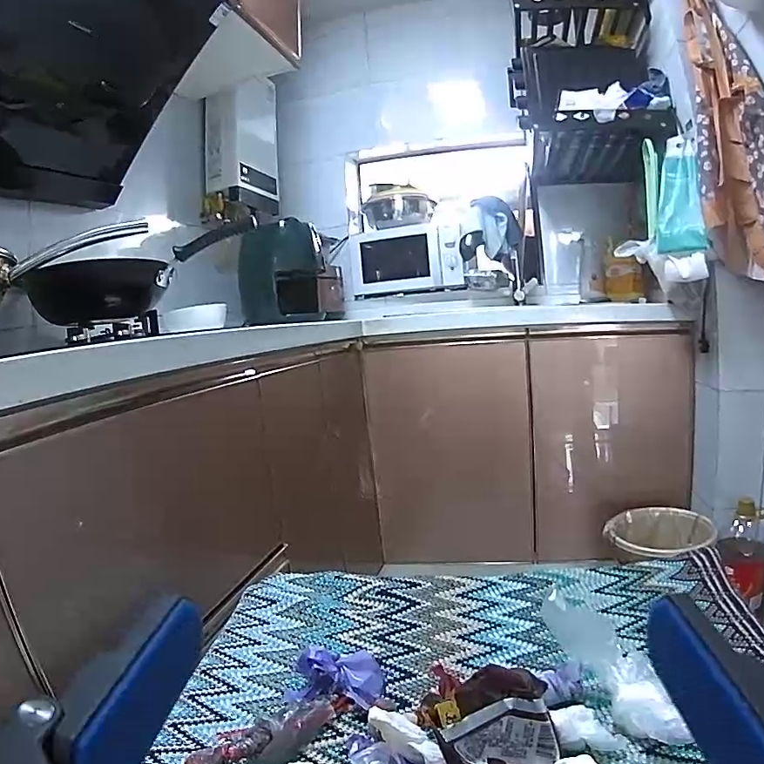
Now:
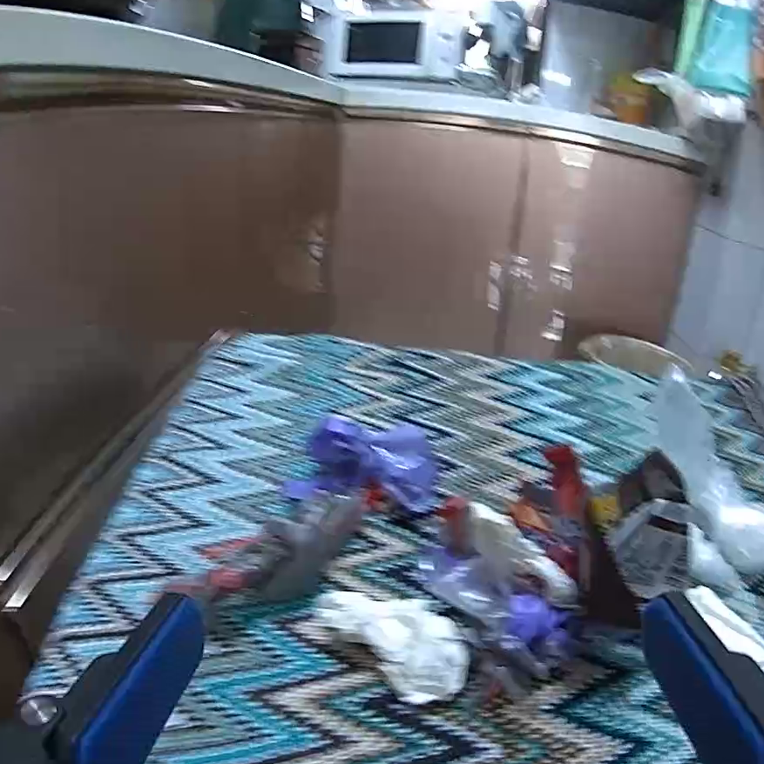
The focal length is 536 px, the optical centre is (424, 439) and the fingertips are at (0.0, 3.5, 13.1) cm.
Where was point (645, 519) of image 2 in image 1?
[499, 713]
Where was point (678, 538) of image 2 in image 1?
[538, 724]
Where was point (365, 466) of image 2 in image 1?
[336, 680]
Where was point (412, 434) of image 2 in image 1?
[365, 657]
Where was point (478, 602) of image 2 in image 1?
out of view
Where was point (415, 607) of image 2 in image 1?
out of view
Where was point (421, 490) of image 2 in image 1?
[377, 695]
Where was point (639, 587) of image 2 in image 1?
[514, 759]
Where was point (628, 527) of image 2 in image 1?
[471, 723]
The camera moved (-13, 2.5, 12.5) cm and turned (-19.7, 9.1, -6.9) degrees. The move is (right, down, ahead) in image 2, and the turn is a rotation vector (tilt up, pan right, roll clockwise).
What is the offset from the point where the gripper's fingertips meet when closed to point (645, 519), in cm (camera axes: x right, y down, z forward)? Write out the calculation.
In image 1: (499, 713)
Lens distortion: large, but it has little effect on this depth
Without the rotation = (499, 713) rotated by (19.7, -9.1, 6.9) degrees = (390, 509)
Shift in x = 390 − 645 = -255 px
Pixels from centre = 390 − 424 = -34 px
Depth = (focal length × move right − pixels from centre × move ahead) ÷ shift = (536 × (-13) − (-34) × 12.5) ÷ (-255) = (-6968 − (-425)) ÷ (-255) = -6543 ÷ (-255) = 25.7 cm
Right of the camera ≈ 11.3 cm
Down from the camera ≈ 4.1 cm
From the fingertips = (right, down, depth) − fingertips = (11.3, 4.1, 25.7) − (0.0, 3.5, 13.1) = (11.3, 0.6, 12.6) cm
Between the fingers? no
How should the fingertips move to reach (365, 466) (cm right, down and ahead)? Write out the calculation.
In image 1: (336, 680)
Lens distortion: too large to triangulate
Depth by eye ≈ 34.0 cm
Right of the camera = (x − centre x) × depth ÷ focal length = (365 − 424) × 34.0 ÷ 536 = -3.7 cm
Down from the camera = (y − centre y) × depth ÷ focal length = (466 − 439) × 34.0 ÷ 536 = 1.7 cm
From the fingertips = (right, down, depth) − fingertips = (-3.7, 1.7, 34.0) − (0.0, 3.5, 13.1) = (-3.7, -1.8, 20.9) cm
Between the fingers? no
